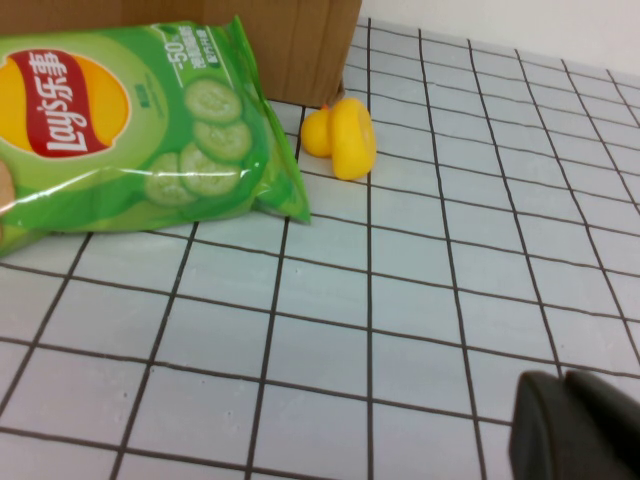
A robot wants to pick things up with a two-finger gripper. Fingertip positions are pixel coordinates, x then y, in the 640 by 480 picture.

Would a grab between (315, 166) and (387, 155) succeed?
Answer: Yes

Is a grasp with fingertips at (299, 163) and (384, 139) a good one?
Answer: Yes

